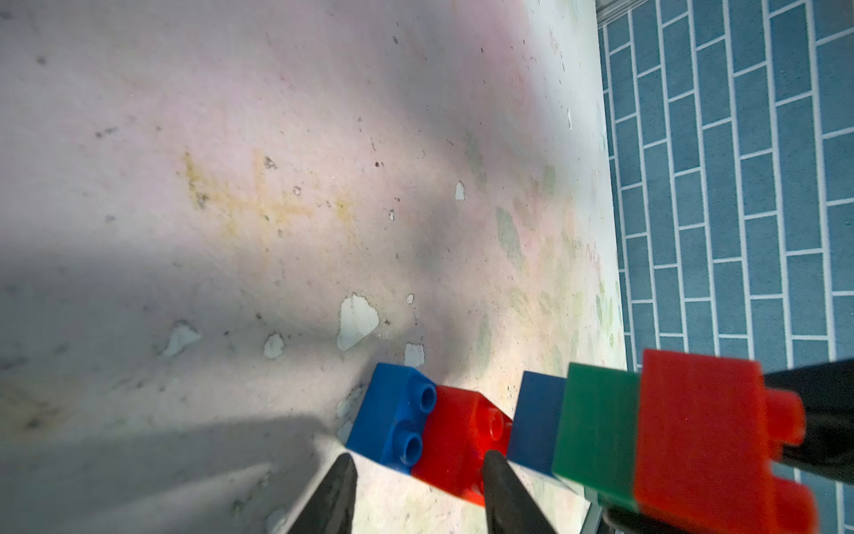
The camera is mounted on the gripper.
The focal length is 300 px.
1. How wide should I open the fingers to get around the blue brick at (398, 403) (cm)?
2.3 centimeters.
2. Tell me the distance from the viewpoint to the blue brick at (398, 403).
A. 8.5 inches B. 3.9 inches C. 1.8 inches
B.
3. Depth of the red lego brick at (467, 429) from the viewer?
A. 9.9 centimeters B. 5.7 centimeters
A.
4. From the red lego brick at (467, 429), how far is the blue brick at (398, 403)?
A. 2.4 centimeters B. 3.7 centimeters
A.
